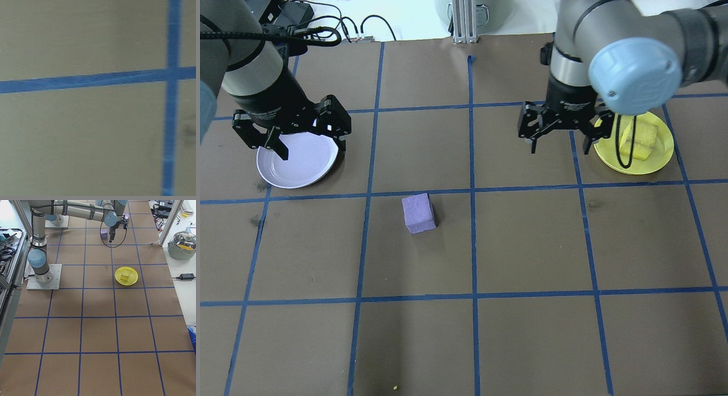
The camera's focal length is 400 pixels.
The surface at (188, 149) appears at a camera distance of 13.8 inches.
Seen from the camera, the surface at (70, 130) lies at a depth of 13.1 inches.
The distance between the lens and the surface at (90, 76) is 12.7 inches.
